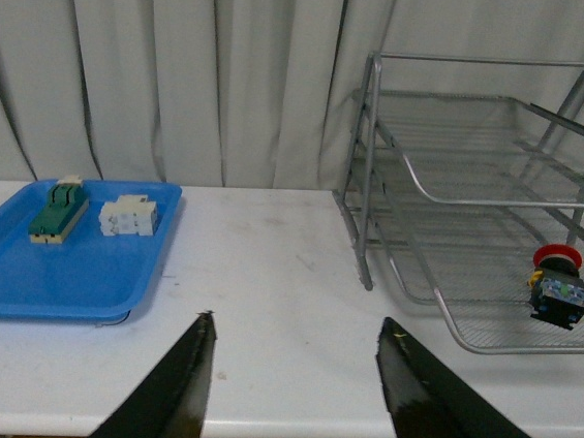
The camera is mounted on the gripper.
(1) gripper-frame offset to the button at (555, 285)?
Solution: 253 mm to the right, 150 mm down, 203 mm forward
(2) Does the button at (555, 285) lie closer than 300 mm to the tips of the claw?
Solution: No
